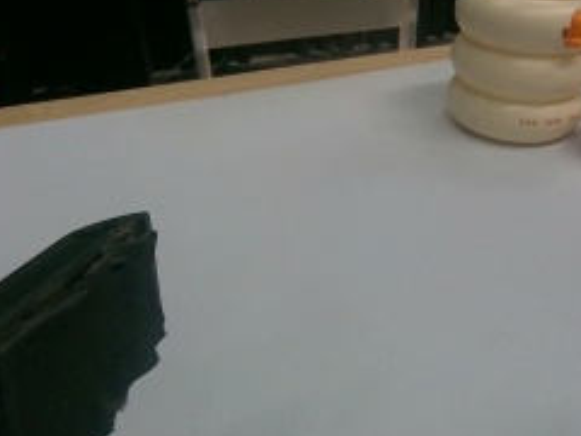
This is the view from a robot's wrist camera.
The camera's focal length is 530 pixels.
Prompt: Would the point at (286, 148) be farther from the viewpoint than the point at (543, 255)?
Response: Yes.

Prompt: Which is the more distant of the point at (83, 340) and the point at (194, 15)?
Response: The point at (194, 15).

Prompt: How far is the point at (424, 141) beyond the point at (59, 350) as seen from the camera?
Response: 30.2 cm.

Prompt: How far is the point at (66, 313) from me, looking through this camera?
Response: 6.9 cm.

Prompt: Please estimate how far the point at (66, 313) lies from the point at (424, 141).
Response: 33.2 cm.

